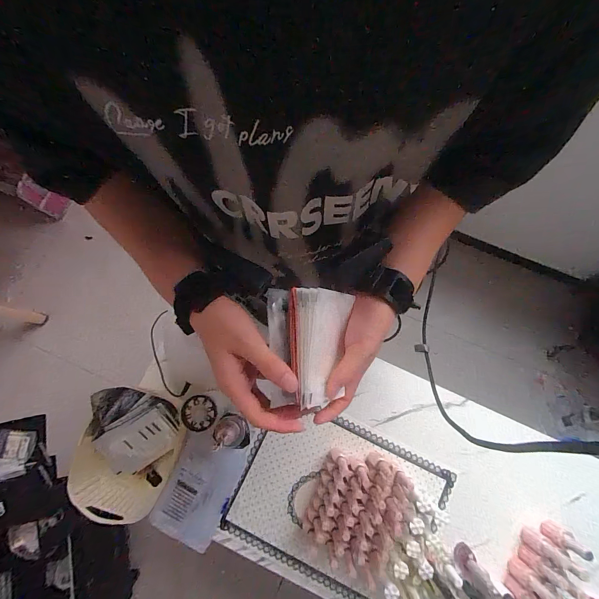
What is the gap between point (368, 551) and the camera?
0.51m

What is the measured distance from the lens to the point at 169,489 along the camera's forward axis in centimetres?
53.9

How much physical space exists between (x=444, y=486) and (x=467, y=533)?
0.08m

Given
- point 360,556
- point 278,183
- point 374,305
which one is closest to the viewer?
point 278,183

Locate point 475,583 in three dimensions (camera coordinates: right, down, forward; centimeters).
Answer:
(30.0, 48.4, 52.7)

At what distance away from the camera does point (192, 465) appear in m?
0.56

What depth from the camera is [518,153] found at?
288 millimetres

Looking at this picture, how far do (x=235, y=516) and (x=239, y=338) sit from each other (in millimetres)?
494

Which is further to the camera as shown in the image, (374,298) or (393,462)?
(393,462)

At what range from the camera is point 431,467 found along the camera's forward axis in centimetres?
60.7

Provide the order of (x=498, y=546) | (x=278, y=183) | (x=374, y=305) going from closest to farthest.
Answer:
(x=278, y=183)
(x=374, y=305)
(x=498, y=546)

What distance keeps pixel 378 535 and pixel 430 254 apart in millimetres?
484

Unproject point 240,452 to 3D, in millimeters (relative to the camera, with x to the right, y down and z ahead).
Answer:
(-109, 284, 575)

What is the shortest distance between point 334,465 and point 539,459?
408mm

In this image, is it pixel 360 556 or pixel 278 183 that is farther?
pixel 360 556

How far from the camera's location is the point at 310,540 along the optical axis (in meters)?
0.57

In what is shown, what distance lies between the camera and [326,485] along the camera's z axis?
1.847 ft

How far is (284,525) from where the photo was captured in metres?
0.59

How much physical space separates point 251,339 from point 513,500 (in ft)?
2.17

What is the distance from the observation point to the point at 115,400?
562 mm

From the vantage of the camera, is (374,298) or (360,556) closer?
(374,298)

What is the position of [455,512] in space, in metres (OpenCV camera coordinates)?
(0.296, 0.403, 0.586)

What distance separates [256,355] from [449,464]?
0.55 metres
